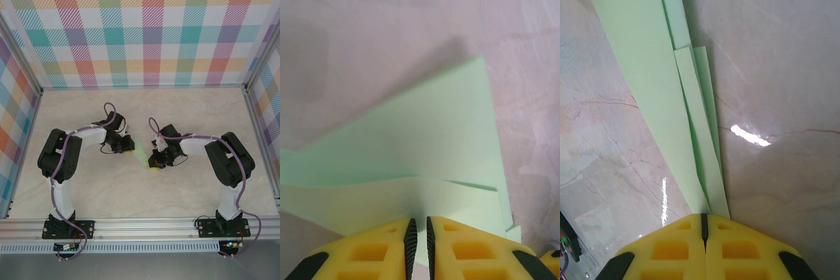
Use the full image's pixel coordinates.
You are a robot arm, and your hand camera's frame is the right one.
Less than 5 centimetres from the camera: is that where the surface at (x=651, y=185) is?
No
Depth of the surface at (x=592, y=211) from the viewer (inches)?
About 8.8 inches
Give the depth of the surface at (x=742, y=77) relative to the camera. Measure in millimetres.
About 61 millimetres
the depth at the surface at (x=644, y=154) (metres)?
About 0.112 metres
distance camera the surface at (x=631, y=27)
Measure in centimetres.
About 8.4 centimetres
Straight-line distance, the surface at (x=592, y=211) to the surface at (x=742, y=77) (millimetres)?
About 217 millimetres
